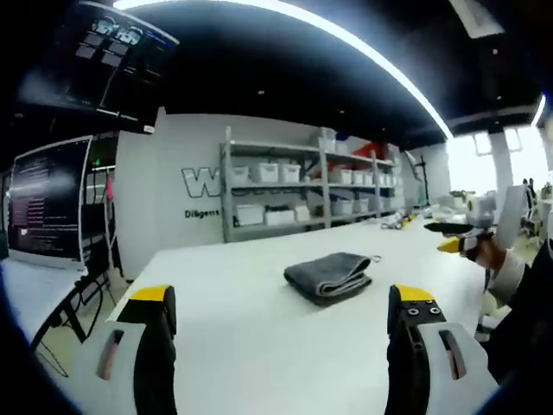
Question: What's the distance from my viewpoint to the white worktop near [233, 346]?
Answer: ~0.23 metres

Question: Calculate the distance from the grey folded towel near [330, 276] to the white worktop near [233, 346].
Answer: ~0.26 metres

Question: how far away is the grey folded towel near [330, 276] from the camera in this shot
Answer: ~0.39 metres

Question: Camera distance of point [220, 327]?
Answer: ~0.28 metres

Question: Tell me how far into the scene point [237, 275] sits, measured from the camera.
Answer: ~0.57 metres

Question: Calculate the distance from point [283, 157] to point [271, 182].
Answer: ~0.97 metres

